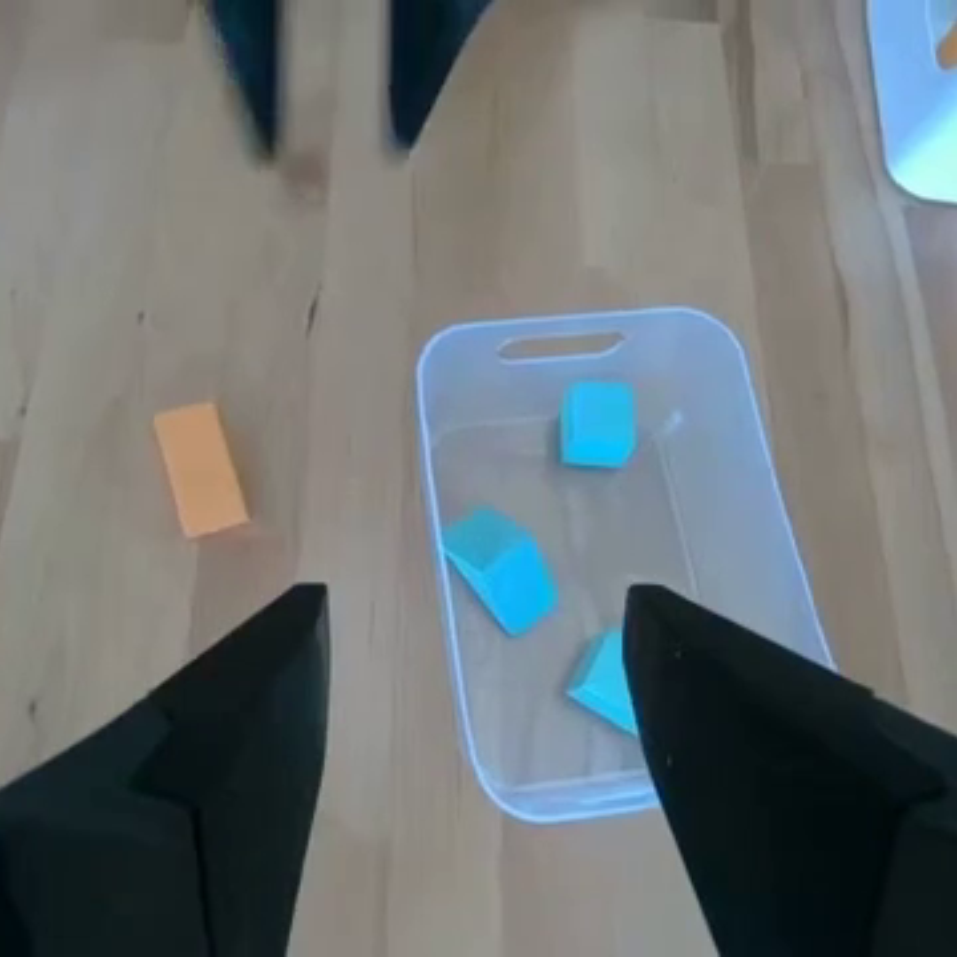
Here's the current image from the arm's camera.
Input: Quick check: width of the orange block located at 190,426? (Unit: metres)
Output: About 0.030 m.
Input: I need the length of the orange block located at 190,426. (Unit: metres)
Output: About 0.062 m.
Input: Range to the orange block located at 190,426? (Unit: metres)
Output: About 0.417 m.
Input: Please report the distance between the lens and the white plastic tub located at 673,519. (Unit: metres)
Output: About 0.425 m.
